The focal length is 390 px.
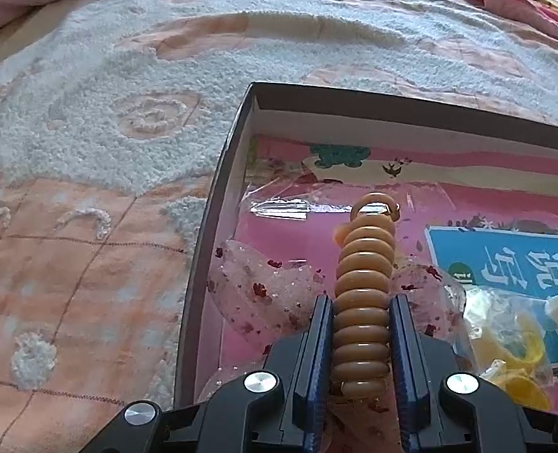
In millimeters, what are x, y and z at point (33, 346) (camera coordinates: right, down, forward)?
(-109, 51, 141)

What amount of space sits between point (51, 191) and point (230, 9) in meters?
0.318

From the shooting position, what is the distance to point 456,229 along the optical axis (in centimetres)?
18.9

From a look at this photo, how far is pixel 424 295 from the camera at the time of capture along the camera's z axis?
0.129m

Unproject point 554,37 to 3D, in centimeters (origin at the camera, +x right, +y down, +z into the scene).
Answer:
(47.5, -34.5, 51.5)

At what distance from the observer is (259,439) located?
7.0 cm

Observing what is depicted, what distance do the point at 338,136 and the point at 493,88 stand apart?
0.211 meters

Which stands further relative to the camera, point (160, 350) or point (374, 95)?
point (374, 95)

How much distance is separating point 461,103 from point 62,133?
1.034 feet

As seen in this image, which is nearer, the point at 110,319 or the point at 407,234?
the point at 110,319

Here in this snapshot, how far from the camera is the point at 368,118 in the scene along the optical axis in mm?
226

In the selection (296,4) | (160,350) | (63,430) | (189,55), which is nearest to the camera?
(63,430)

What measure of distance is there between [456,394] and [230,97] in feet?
0.848

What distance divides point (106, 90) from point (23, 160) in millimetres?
93

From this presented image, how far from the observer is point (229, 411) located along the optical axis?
73 millimetres

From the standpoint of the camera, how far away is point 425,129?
8.89 inches

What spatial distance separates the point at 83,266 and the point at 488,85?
37.4 cm

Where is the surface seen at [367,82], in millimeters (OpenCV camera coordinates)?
(70, -120, 307)

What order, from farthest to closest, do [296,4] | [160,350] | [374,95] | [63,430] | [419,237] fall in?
[296,4], [374,95], [419,237], [160,350], [63,430]

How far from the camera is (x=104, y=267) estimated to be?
0.566ft

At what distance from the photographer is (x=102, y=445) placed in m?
0.063

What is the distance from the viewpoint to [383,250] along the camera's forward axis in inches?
4.85
